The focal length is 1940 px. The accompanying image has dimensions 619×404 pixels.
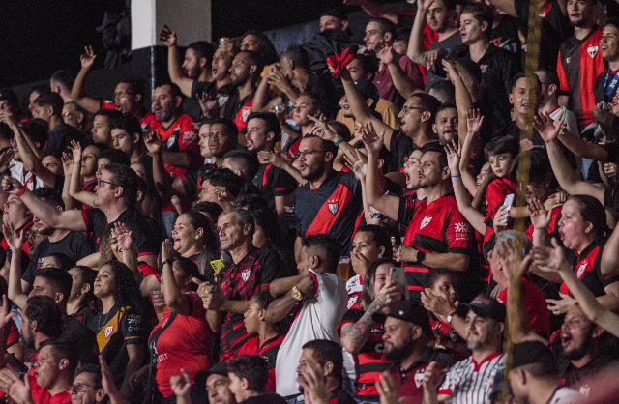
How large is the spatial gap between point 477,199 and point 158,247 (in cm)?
338

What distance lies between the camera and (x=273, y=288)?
1152 centimetres

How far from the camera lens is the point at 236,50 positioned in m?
19.6

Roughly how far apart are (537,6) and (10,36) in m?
13.8

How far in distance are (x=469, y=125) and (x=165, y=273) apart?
220cm

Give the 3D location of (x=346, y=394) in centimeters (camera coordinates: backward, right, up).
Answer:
(-941, 18, -94)

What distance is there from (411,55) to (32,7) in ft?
42.4

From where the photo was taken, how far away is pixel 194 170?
57.8 ft

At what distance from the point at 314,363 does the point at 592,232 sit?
1625 mm

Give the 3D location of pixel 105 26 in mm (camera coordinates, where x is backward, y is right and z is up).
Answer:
(-25344, -2663, 2296)

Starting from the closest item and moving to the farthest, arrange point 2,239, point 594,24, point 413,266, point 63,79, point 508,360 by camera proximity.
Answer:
point 508,360 < point 413,266 < point 594,24 < point 2,239 < point 63,79

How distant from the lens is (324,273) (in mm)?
11531

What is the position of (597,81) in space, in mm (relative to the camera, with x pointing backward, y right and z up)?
(-13789, 2047, 857)

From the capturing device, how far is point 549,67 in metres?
14.0

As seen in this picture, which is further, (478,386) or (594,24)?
(594,24)

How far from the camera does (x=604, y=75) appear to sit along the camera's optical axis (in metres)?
13.7

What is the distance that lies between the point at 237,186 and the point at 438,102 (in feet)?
5.82

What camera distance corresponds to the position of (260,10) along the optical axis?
2480 centimetres

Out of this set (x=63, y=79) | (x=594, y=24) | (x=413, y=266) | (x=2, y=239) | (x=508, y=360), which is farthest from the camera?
(x=63, y=79)

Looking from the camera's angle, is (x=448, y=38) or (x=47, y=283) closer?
(x=47, y=283)

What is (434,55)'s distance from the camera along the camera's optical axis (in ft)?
48.8

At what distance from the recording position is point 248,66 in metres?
18.7

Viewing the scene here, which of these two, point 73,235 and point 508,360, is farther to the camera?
point 73,235
